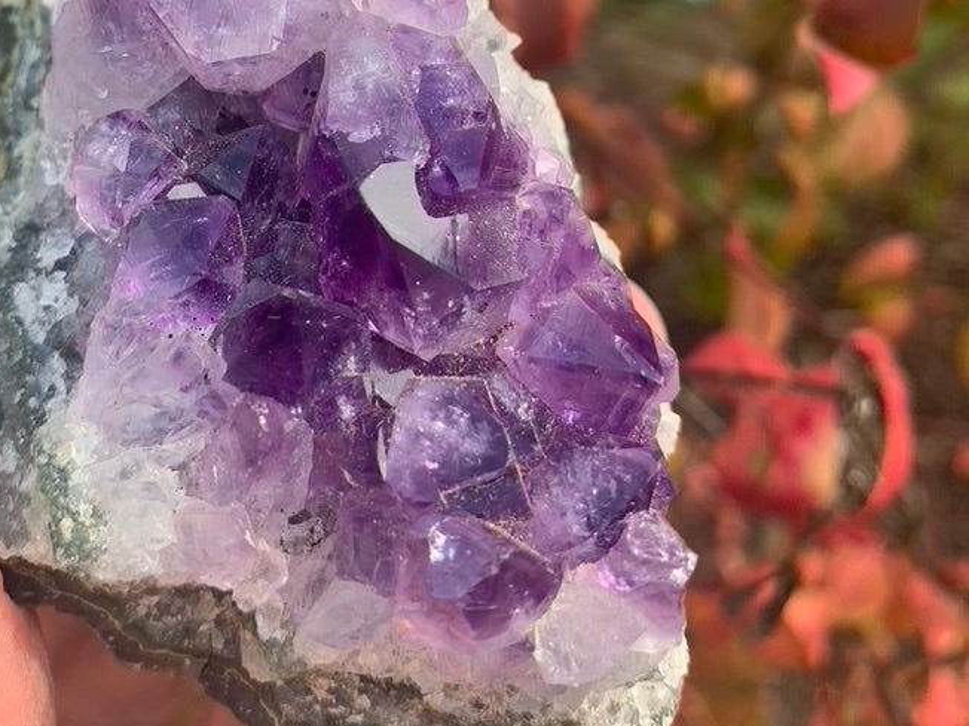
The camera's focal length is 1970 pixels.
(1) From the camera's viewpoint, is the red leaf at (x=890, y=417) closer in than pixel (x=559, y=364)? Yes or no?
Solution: no
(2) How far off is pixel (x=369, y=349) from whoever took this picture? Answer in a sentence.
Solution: Pixel (x=369, y=349) sits about 0.275 m away.
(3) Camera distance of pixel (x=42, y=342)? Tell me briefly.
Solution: Approximately 0.288 m.
